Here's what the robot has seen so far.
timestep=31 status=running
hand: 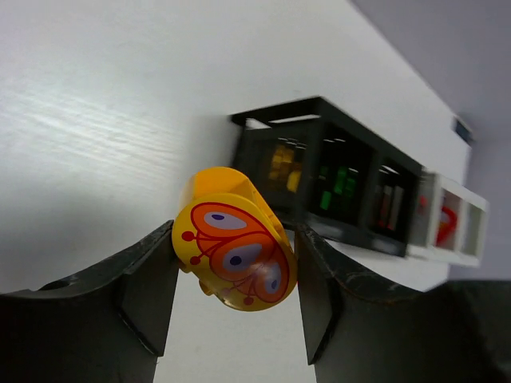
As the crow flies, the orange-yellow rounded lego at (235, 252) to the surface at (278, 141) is 7 inches.
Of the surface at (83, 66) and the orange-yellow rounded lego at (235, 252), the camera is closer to the orange-yellow rounded lego at (235, 252).
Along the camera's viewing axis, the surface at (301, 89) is 16 inches out.
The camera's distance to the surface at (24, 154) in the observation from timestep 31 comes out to 9 inches.
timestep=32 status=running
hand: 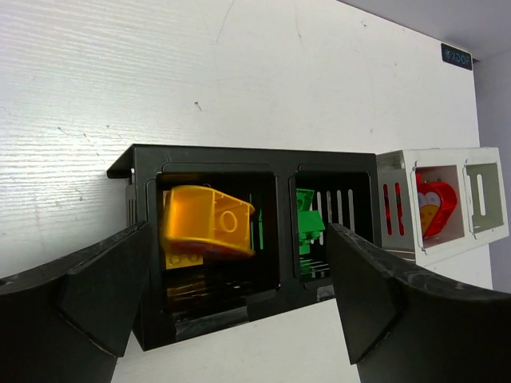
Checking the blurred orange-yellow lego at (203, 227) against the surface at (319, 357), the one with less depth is the blurred orange-yellow lego at (203, 227).
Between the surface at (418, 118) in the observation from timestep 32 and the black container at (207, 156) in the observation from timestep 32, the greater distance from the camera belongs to the surface at (418, 118) in the observation from timestep 32.
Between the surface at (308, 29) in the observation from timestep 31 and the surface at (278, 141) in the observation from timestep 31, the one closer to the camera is the surface at (278, 141) in the observation from timestep 31.
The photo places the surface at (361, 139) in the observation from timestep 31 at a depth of 11 inches.
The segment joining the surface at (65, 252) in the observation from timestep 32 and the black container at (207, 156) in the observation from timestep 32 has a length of 6 inches.
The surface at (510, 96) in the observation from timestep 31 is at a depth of 23 inches.
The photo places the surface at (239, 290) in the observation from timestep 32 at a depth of 8 inches.
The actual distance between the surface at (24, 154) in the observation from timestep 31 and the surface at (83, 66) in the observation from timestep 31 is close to 3 inches.
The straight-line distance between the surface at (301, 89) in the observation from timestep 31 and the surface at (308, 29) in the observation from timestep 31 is 3 inches.
